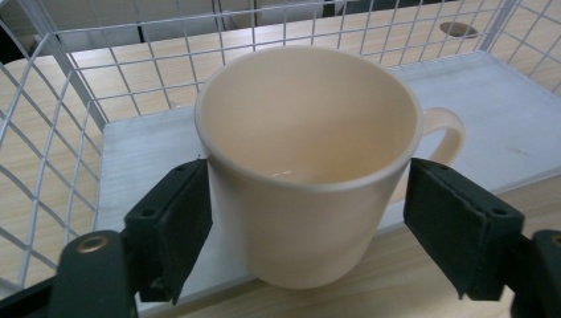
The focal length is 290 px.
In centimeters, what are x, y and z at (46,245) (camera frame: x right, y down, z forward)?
(-14.6, 5.4, 17.7)

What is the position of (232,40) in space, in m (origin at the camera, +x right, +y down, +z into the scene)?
(-0.059, -0.144, 0.348)

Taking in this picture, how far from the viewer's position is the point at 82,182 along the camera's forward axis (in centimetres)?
20.8

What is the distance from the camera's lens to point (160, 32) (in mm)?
1667

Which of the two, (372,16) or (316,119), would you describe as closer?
(316,119)

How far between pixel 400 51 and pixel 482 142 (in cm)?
15.8

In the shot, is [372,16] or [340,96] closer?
[340,96]

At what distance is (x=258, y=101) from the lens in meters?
0.14

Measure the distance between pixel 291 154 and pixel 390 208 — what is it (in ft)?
0.24

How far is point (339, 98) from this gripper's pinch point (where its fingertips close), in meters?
0.05

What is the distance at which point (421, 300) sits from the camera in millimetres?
163

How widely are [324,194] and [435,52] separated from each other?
1.098ft

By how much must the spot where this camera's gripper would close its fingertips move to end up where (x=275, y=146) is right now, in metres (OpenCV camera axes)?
(-0.012, -0.015, 0.054)

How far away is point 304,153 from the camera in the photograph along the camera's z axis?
0.17 meters

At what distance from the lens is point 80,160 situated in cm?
17.8

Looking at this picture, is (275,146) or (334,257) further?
(275,146)

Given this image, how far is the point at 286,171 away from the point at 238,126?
0.05 meters

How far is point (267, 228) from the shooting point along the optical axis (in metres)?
0.09

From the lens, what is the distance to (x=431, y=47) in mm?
341

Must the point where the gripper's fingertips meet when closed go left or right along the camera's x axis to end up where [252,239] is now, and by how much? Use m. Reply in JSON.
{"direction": "left", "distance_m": 0.019}

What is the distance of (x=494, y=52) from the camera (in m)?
0.34

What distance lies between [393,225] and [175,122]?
0.587 feet

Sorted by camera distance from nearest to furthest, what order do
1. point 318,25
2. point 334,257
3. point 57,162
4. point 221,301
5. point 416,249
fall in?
point 334,257
point 221,301
point 416,249
point 57,162
point 318,25

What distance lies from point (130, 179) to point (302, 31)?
0.920ft

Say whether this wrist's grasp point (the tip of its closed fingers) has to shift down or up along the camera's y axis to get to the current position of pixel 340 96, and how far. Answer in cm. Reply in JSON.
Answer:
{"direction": "up", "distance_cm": 3.8}

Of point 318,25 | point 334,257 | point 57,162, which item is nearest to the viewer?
point 334,257

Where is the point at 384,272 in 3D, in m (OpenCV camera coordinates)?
(0.063, 0.068, 0.173)
